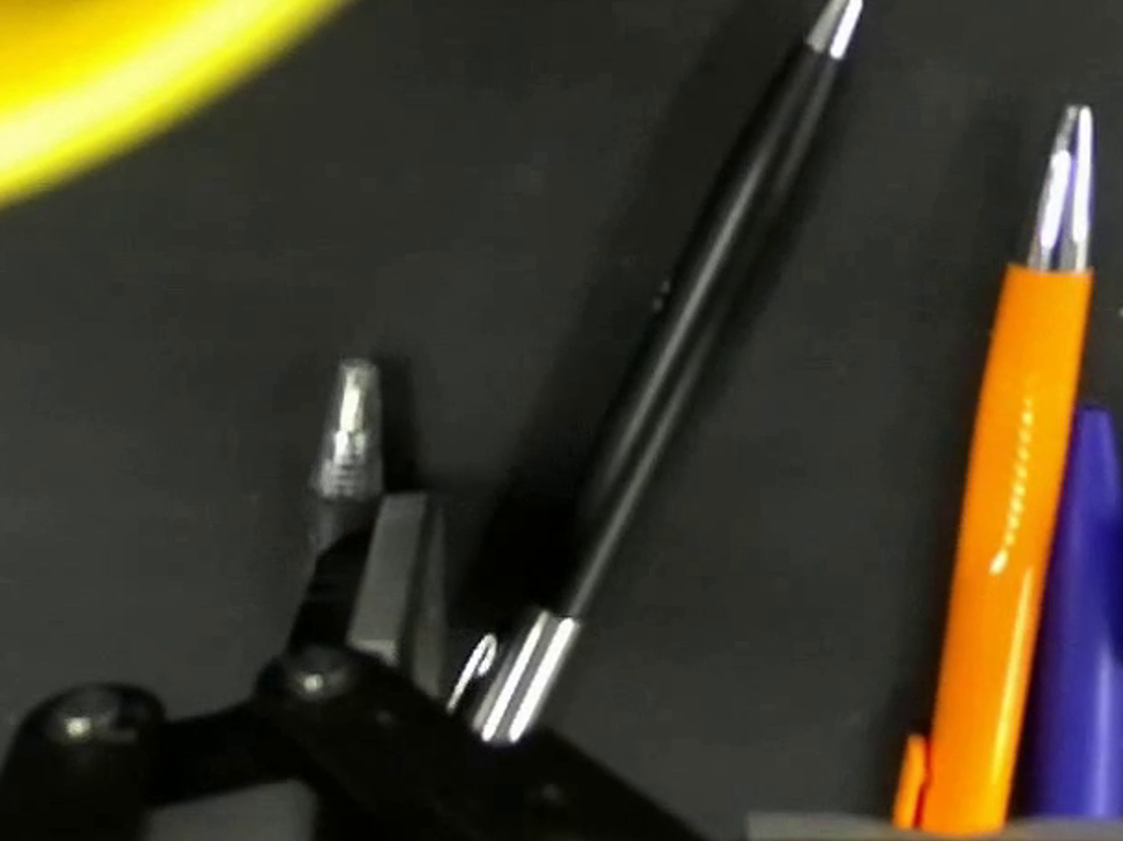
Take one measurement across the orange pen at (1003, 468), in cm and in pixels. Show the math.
True span: about 1.1 cm
Opposite edges: (967, 461), (1061, 480)
Apparent span = sqrt((1061 - 967)^2 + (480 - 461)^2) = 96 px
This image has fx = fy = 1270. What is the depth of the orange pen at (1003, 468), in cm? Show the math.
Depth = focal length * true span / apparent span = 1270 * 1.1 / 96 = 14.6 cm
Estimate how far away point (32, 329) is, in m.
0.147
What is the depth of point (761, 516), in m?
0.157
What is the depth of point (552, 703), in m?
0.167
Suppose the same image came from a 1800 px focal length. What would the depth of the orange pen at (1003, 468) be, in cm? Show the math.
Depth = focal length * true span / apparent span = 1800 * 1.1 / 96 = 20.6 cm
